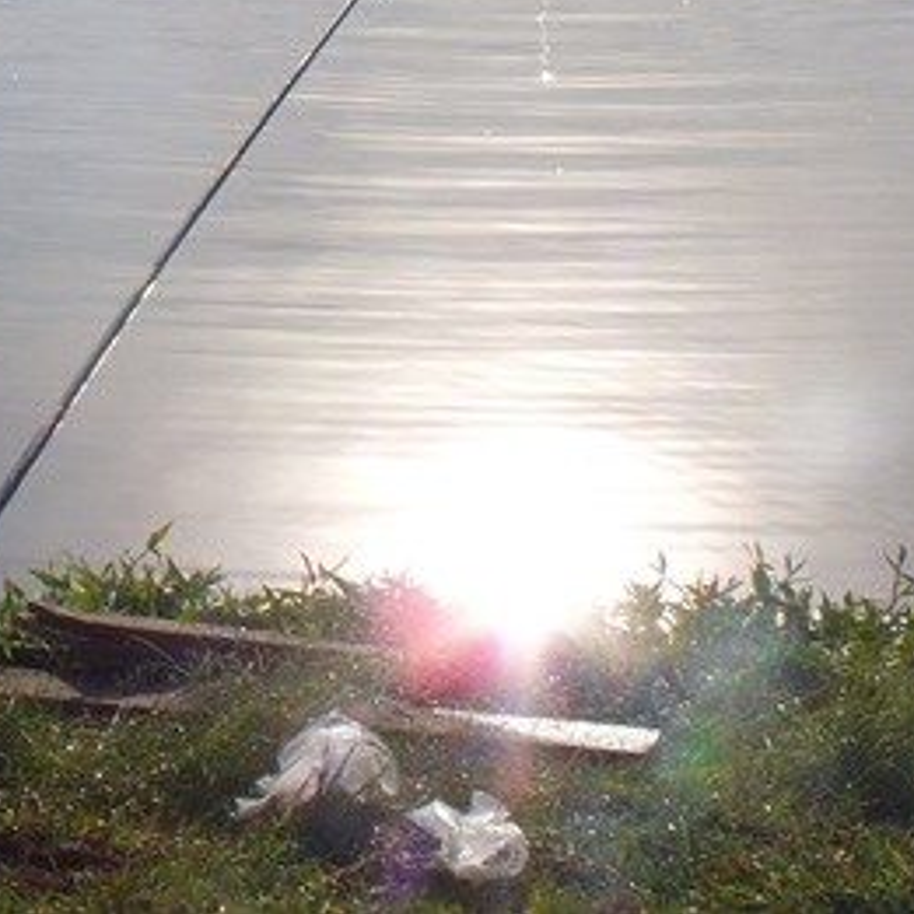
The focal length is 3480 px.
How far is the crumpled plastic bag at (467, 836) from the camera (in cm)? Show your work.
Opposite edges: (411, 826), (520, 826)
Physical size ≈ 12.1 cm
Size in pixels = 520 - 411 = 109 px
Depth = focal length * physical size / size in pixels = 3480 * 12.1 / 109 = 386.3 cm
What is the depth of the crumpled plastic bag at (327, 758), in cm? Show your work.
Opposite edges: (234, 799), (399, 782)
Physical size ≈ 19.1 cm
Size in pixels = sqrt((399 - 234)^2 + (799 - 782)^2) = 166 px
Depth = focal length * physical size / size in pixels = 3480 * 19.1 / 166 = 400.4 cm
